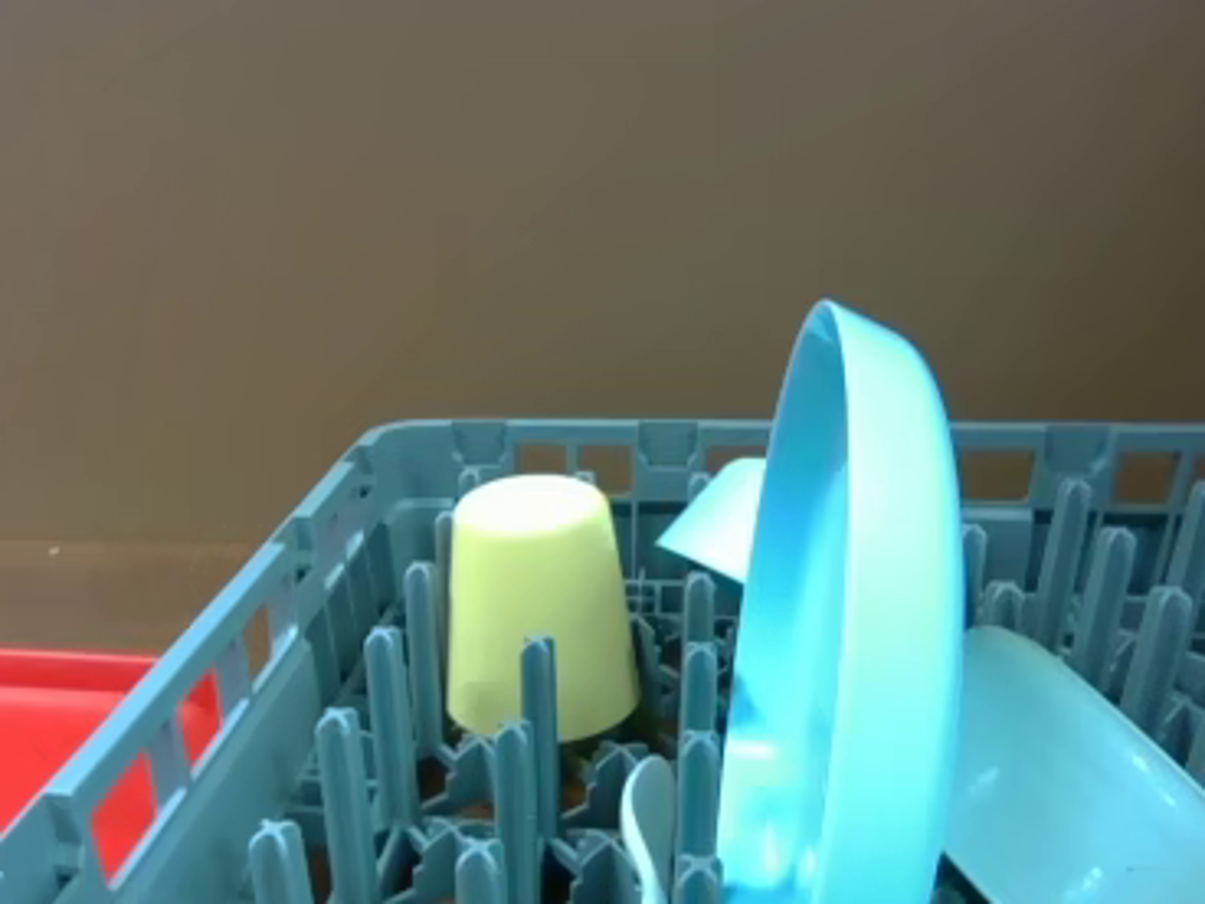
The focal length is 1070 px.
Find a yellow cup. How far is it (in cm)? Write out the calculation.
Pixel: (538, 587)
Edge pixels: (449, 604), (626, 609)
Size in pixels = √((626 − 449)² + (609 − 604)²) = 177 px
True size ≈ 6.5 cm
Distance from the camera = focal length × true size / size in pixels = 1070 × 6.5 / 177 = 39.3 cm
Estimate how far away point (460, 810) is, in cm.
40.2
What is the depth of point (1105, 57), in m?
0.506
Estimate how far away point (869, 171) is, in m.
0.540
